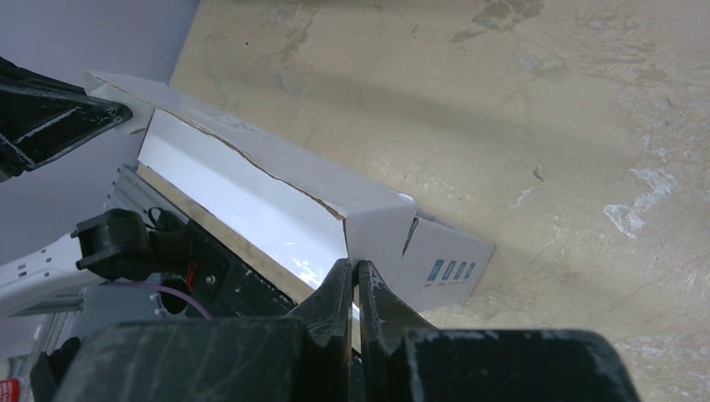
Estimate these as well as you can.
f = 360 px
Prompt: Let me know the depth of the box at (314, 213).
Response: 0.196 metres

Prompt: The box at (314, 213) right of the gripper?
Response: nope

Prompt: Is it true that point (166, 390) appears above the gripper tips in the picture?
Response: nope

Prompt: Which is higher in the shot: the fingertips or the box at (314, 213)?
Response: the box at (314, 213)

